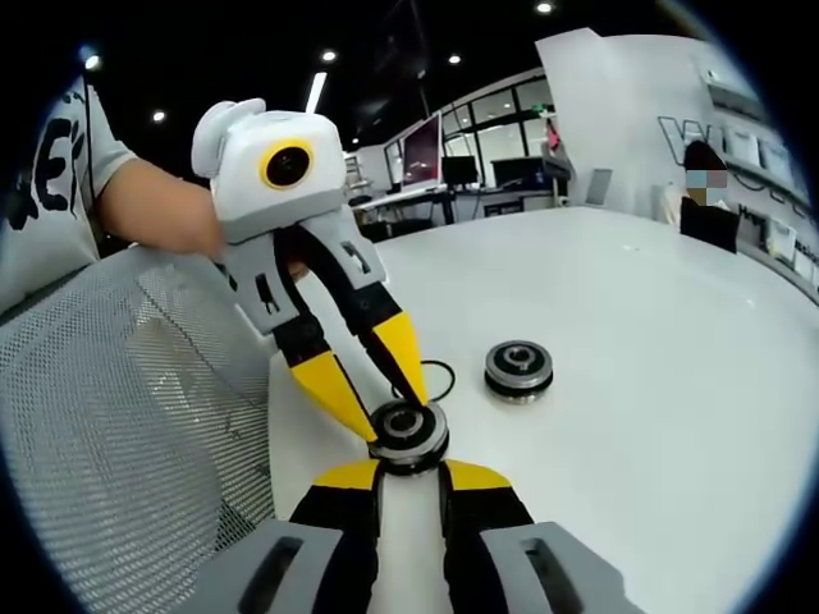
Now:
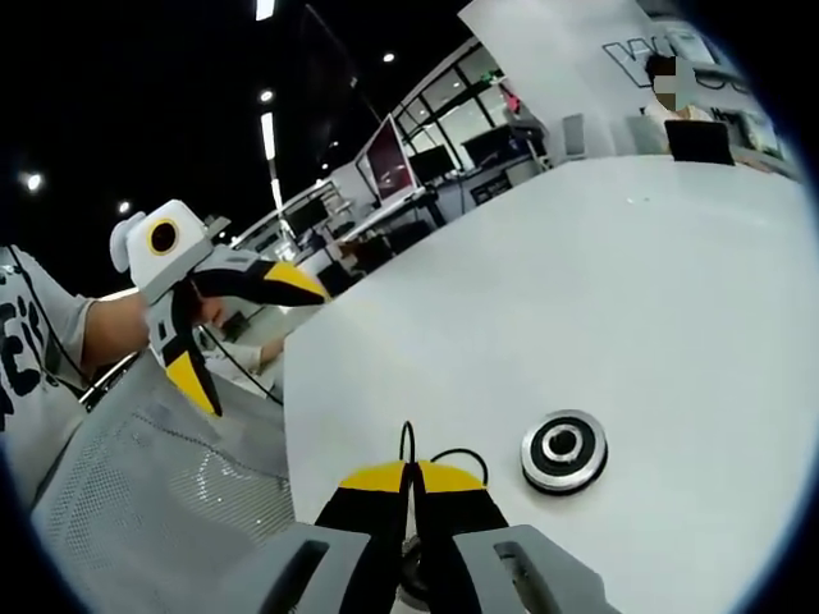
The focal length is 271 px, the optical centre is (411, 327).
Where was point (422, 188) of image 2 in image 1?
[445, 186]
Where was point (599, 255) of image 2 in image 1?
[578, 273]
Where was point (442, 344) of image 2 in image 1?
[432, 298]
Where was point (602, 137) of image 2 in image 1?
[624, 196]
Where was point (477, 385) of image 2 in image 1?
[456, 326]
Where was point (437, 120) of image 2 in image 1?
[476, 132]
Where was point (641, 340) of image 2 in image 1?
[593, 327]
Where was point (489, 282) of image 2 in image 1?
[482, 268]
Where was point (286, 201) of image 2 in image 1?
hidden
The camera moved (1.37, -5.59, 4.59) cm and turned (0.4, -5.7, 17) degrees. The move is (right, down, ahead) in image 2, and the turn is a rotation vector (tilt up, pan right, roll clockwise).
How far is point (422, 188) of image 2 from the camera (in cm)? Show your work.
Same point in image 1: (445, 186)
Lens distortion: too large to triangulate
Depth: about 64.1 cm
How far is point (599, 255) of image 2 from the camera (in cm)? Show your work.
Same point in image 1: (578, 273)
Lens distortion: too large to triangulate
Depth: about 23.7 cm
